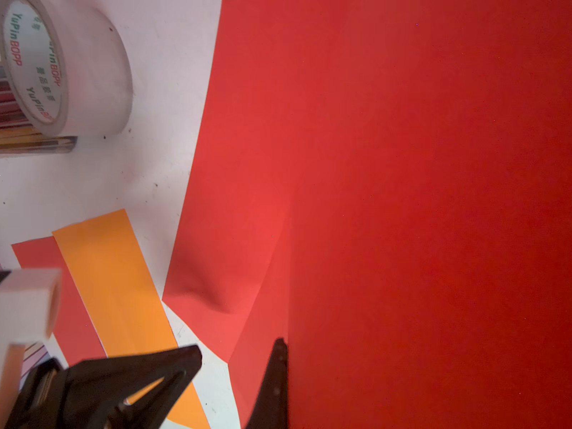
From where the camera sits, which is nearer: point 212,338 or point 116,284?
point 212,338

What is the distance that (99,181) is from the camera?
27.6cm

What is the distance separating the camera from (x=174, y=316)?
0.929 feet

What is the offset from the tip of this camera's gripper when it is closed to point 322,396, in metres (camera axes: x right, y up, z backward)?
(0.013, -0.026, -0.013)

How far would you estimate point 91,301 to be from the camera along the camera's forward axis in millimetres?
380

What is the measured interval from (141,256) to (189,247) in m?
0.087

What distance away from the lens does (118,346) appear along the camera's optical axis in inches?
14.95

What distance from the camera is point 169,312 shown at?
11.26 inches

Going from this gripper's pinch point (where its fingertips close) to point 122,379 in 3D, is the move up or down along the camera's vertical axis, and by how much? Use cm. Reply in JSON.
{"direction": "down", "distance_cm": 5.2}

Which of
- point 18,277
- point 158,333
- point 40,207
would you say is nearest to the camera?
point 18,277

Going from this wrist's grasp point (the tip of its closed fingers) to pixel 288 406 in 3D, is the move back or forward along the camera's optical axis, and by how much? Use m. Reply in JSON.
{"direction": "back", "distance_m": 0.029}

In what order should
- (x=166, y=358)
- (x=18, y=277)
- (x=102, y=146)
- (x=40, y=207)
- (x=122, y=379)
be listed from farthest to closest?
(x=40, y=207) → (x=102, y=146) → (x=166, y=358) → (x=122, y=379) → (x=18, y=277)

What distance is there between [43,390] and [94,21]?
24.7 cm

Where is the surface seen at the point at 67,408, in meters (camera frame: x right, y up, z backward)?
(-0.127, -0.105, -0.143)

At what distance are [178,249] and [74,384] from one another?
0.114 meters

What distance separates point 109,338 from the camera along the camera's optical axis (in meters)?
0.387

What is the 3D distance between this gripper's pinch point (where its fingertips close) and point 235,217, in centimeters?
11.1

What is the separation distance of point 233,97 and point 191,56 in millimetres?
46

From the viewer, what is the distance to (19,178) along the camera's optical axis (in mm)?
375

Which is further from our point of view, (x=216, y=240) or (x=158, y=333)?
(x=158, y=333)

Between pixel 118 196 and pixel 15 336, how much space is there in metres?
0.165

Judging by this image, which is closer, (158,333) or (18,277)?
(18,277)

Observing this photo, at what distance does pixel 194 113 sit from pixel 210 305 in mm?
170

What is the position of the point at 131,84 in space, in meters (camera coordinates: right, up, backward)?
(-0.131, 0.103, -0.208)

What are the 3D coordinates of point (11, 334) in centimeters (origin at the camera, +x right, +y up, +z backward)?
(-13.8, -5.6, -12.5)

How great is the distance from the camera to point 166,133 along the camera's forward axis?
0.207m

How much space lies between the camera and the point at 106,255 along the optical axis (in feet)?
1.038
